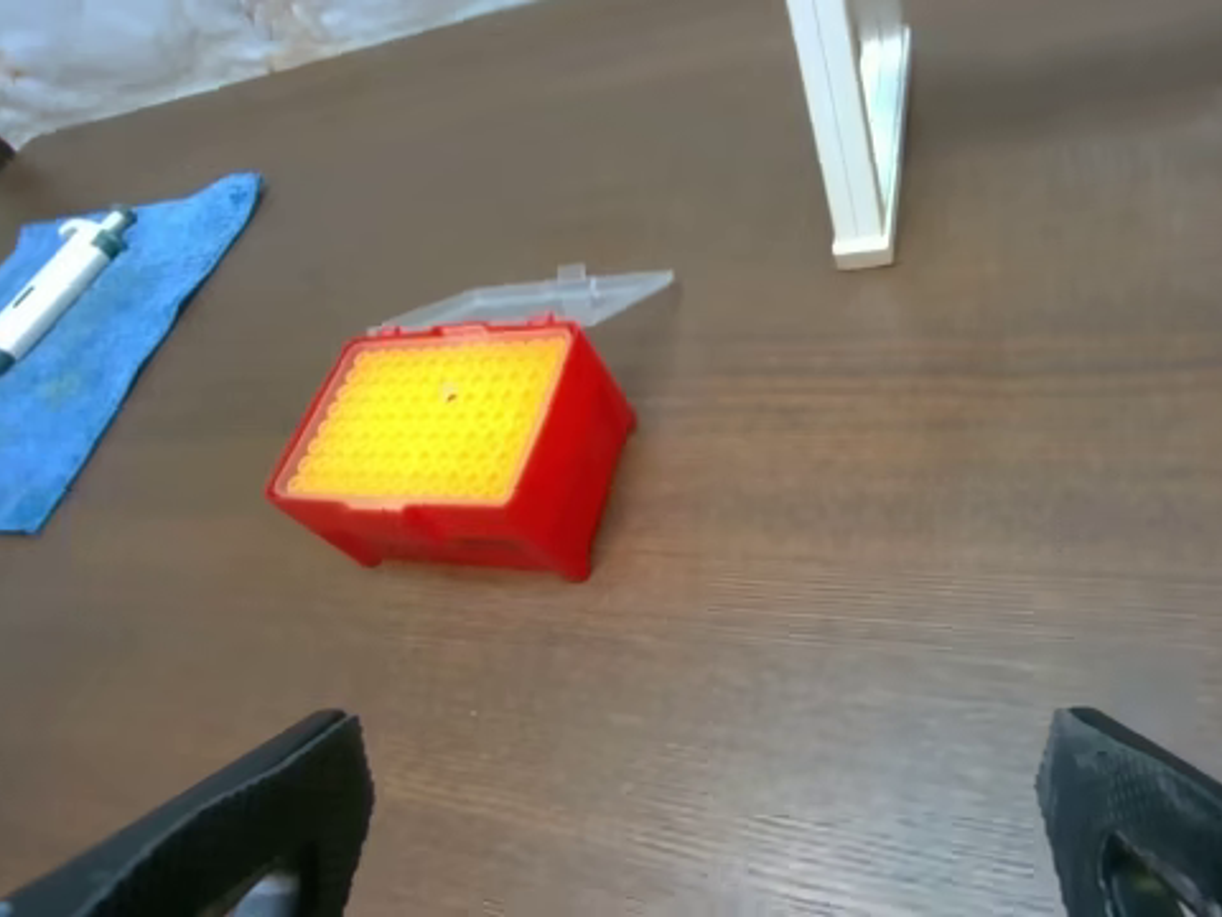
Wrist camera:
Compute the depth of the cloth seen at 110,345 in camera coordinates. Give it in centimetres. 58.0 cm
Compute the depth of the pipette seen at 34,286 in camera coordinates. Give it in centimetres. 63.1 cm
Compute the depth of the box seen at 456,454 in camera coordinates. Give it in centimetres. 31.2 cm
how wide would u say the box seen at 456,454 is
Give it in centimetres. 13.9 cm
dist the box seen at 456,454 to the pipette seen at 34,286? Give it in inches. 21.3 in
